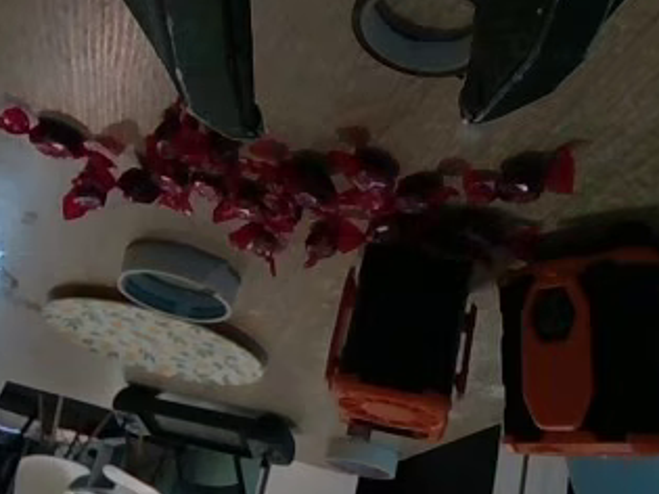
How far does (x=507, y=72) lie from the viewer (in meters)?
0.095

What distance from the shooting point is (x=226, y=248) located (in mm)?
498

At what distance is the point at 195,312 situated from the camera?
57.6cm

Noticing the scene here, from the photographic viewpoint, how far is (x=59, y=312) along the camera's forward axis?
2.234 feet

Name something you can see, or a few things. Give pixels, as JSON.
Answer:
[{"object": "black tape ring", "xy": [415, 9]}]

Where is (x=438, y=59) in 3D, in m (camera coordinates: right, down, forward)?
(0.036, -0.062, 0.280)

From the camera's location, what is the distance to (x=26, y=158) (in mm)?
441

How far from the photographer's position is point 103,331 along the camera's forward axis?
0.717 meters

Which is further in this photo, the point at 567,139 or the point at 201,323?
the point at 201,323

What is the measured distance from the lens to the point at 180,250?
0.510 m

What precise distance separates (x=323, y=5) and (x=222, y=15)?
0.706 feet

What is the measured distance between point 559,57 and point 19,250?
1.825 ft

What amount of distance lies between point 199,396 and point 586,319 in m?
0.582

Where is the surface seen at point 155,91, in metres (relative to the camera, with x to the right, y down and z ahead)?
(-0.075, -0.067, 0.355)

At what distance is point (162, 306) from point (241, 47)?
51.1 centimetres

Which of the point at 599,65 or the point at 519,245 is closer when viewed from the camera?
the point at 599,65

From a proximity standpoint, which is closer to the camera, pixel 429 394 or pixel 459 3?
pixel 459 3

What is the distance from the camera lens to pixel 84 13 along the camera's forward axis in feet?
1.034
